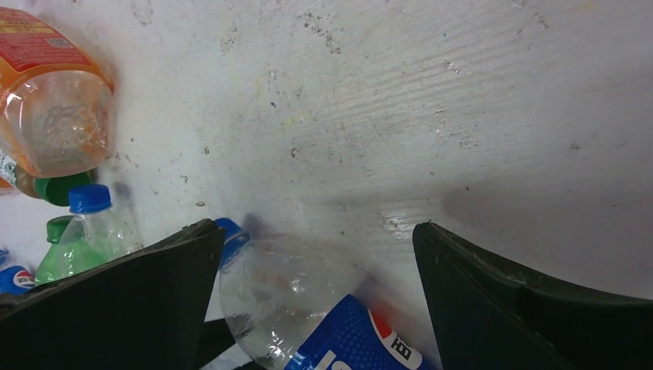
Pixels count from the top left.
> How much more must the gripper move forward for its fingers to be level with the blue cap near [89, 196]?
Roughly 9 cm.
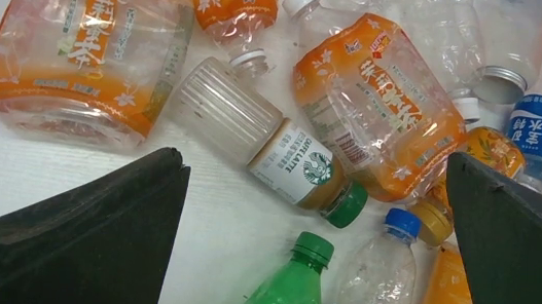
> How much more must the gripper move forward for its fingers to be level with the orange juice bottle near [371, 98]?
Roughly 16 cm.
